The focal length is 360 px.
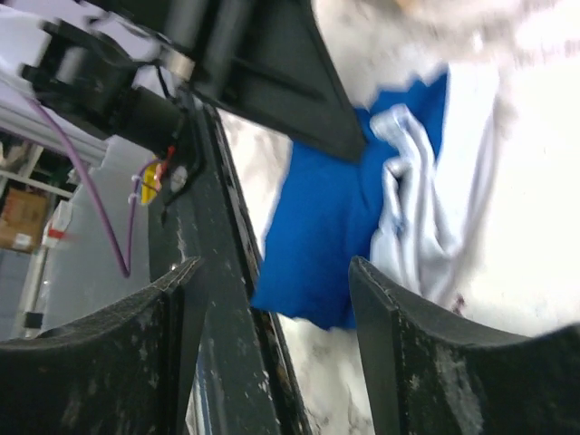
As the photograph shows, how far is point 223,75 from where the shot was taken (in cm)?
16.1

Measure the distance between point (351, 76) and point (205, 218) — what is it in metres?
0.175

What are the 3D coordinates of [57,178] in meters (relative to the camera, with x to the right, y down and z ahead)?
(-1.794, -0.321, 2.678)

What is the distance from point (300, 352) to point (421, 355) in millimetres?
141

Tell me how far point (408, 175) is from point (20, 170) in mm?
3097

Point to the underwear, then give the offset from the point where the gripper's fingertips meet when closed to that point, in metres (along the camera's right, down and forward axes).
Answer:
(362, 217), offset (0.038, -0.020, 0.016)

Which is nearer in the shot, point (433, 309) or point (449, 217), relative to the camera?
point (433, 309)

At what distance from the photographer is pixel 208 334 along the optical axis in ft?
0.860

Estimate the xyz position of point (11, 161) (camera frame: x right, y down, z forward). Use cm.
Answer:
(-198.4, -41.1, 247.0)

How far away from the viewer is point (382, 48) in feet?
0.750

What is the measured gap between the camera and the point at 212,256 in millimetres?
295

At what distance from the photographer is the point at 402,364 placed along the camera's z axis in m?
0.075

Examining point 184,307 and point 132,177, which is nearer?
point 184,307

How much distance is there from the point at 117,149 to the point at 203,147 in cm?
36.3

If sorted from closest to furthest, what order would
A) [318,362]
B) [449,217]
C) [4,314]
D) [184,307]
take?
[184,307] → [449,217] → [318,362] → [4,314]

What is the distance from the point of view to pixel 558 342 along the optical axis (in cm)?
3.5

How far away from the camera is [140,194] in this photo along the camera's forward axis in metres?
0.473

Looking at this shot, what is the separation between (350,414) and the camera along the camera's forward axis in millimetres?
162
